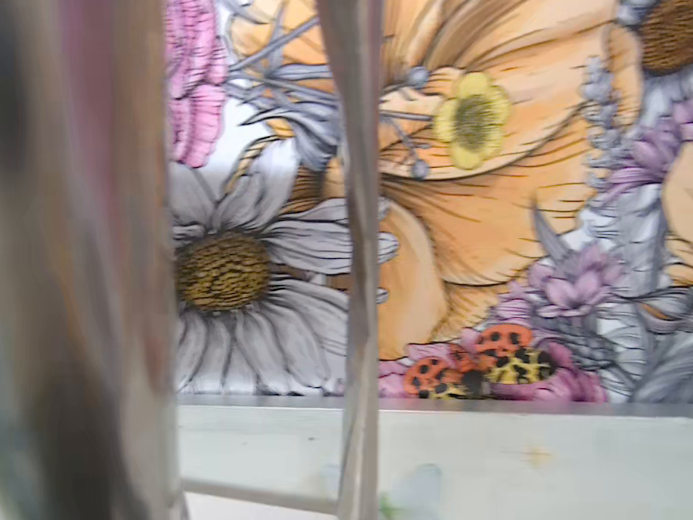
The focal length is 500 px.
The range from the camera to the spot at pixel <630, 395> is 524 mm.
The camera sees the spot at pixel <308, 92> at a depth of 425 mm.
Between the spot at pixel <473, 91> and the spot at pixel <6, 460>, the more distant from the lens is the spot at pixel <473, 91>.
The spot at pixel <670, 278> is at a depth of 472 mm.
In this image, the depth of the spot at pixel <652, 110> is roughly 422 mm.
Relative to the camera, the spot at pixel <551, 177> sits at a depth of 442 mm.
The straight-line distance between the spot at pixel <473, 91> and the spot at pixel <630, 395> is 336 mm.
